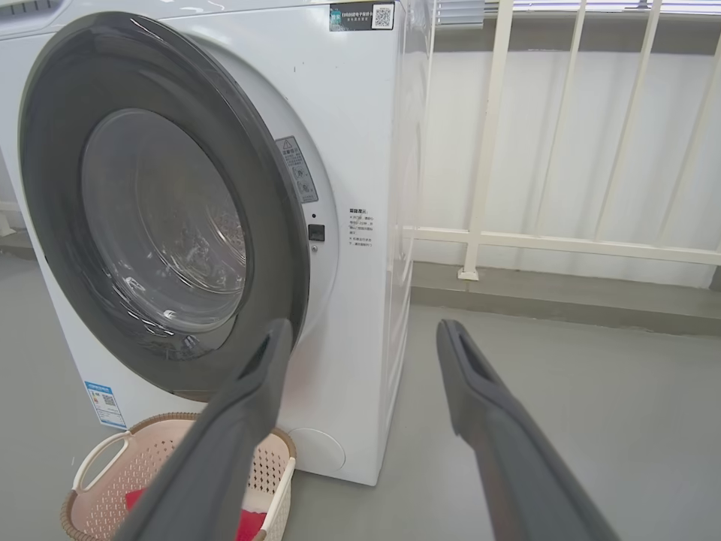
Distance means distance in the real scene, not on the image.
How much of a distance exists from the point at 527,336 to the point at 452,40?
0.958m

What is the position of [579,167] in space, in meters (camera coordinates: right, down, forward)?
(0.731, -0.346, 1.236)

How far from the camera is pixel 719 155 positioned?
1159mm

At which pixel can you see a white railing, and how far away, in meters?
(547, 240), 1.276 meters

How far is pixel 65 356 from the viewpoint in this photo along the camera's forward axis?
3.319 ft

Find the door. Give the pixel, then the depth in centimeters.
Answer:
[52, 188], 50.8 centimeters

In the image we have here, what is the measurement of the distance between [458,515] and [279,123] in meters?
0.652

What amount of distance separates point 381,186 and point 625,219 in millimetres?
1230

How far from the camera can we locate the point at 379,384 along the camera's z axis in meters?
0.539

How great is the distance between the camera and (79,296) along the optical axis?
56.6cm

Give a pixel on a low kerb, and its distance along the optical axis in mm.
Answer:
[585, 300], 1306 mm

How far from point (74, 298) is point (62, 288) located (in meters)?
0.024

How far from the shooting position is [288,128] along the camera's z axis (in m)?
0.445

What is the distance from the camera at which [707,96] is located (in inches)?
41.63

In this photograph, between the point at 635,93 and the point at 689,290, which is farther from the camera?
the point at 689,290

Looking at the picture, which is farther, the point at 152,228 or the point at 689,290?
the point at 689,290

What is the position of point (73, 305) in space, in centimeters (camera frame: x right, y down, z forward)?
(-46.7, 5.7, 57.7)

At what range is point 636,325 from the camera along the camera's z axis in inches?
49.52

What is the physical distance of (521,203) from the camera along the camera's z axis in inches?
51.77

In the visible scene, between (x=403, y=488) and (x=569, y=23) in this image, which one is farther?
(x=569, y=23)
